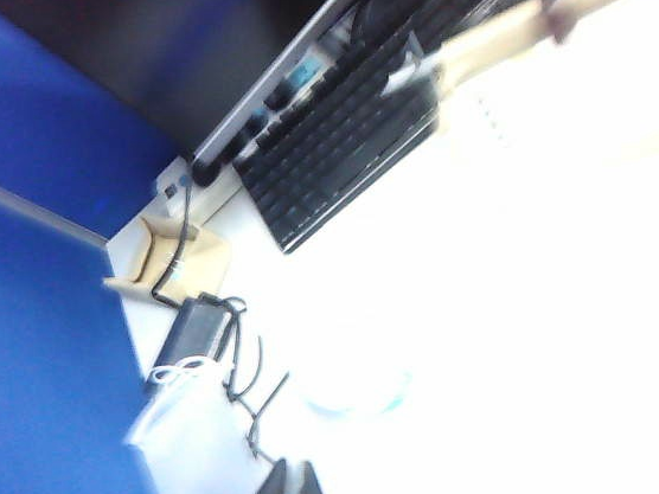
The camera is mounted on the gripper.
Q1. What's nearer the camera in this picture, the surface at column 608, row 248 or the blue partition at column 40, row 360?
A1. The surface at column 608, row 248

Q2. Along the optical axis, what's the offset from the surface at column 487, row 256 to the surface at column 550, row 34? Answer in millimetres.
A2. -105 millimeters

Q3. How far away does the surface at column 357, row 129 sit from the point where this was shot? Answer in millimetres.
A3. 557 millimeters

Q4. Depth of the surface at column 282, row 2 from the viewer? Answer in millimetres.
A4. 455 millimeters

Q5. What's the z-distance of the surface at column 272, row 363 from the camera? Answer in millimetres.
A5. 539 millimeters

